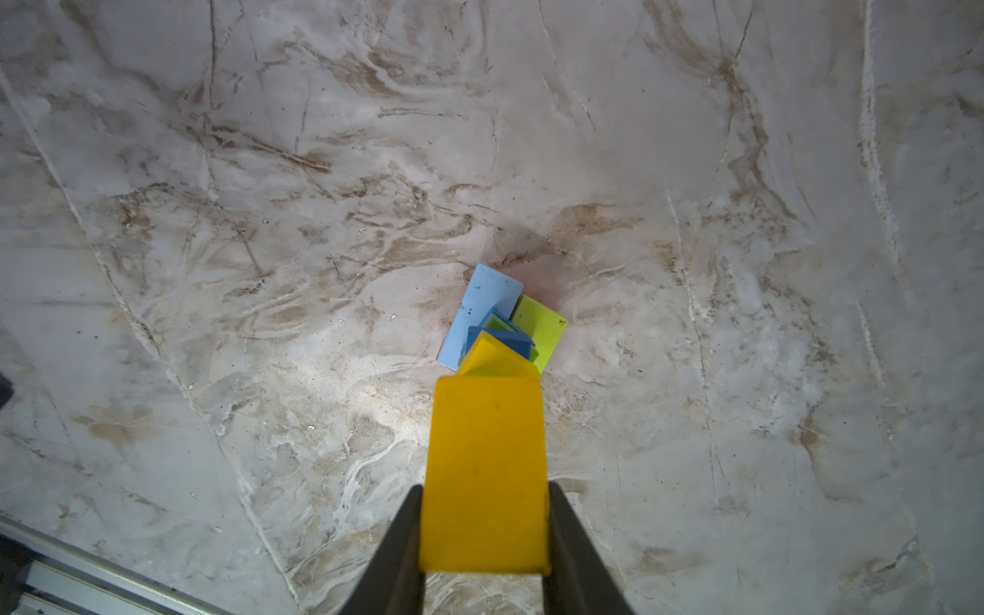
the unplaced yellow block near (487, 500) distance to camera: 8.0 centimetres.
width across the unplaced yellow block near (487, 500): 2.9 centimetres.
